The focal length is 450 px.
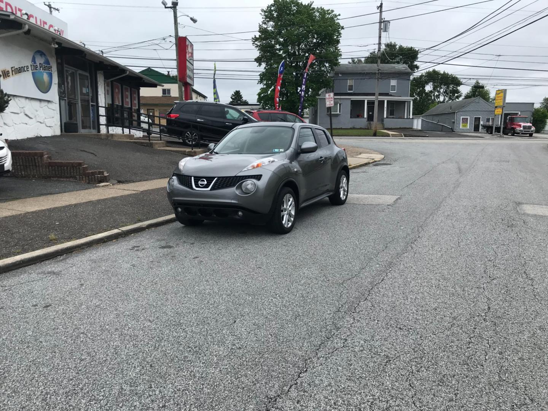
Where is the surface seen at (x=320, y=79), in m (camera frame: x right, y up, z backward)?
(5.33, 14.30, -50.97)

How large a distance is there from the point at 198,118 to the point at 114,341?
600 inches

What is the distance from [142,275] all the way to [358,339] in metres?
2.61

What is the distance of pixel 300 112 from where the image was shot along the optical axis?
29953 mm

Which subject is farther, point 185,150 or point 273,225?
point 185,150

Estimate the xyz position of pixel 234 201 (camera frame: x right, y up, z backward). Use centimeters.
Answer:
(-54, 5, -618)

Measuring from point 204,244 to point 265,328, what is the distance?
2.84m

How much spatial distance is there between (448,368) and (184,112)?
16519mm

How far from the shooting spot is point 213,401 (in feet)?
8.69

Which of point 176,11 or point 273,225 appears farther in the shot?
point 176,11

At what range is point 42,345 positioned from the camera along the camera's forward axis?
3.35 m

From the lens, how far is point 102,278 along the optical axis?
4867 mm

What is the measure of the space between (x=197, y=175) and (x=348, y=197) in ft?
15.3

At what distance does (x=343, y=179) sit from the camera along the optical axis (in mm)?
9242

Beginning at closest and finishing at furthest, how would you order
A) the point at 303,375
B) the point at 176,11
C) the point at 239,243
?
the point at 303,375
the point at 239,243
the point at 176,11

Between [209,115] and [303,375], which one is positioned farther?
[209,115]

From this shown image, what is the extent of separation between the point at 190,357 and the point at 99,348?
715mm

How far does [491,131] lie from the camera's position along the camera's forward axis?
179 ft

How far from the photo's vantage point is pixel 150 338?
3.43 m

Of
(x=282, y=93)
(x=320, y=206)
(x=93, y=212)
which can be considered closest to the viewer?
(x=93, y=212)

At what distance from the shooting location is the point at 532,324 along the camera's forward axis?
12.1ft

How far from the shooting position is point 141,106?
2440 inches

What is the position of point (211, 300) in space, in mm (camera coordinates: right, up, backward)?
(-582, -886, -4180)
